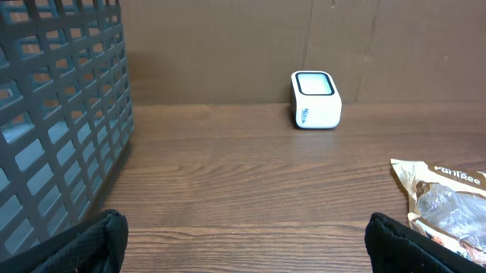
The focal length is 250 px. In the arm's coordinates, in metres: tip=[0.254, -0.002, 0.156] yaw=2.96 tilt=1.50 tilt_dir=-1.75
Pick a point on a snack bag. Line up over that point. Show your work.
Snack bag: pixel (446, 189)
Going straight down, the gripper lands: below the picture
Gap right in the picture ≈ 0.247 m
Gap up in the picture ≈ 0.158 m
Picture right, in the arm's axes = (cos(yaw), sin(yaw)) = (cos(2.96), sin(2.96)) = (-0.984, 0.181)
Picture up, in the arm's axes = (-sin(yaw), cos(yaw)) = (-0.181, -0.984)
Move = gap right × picture right + gap up × picture up = 0.247 × (-0.984, 0.181) + 0.158 × (-0.181, -0.984) = (-0.272, -0.111) m
Goal = tip + move = (0.254, -0.002) + (-0.272, -0.111) = (-0.018, -0.113) m
Distance to move = √((-0.272)² + (-0.111)²) = 0.294 m
Already lined up (within 0.02 m)? 0.294 ≥ 0.02, so no
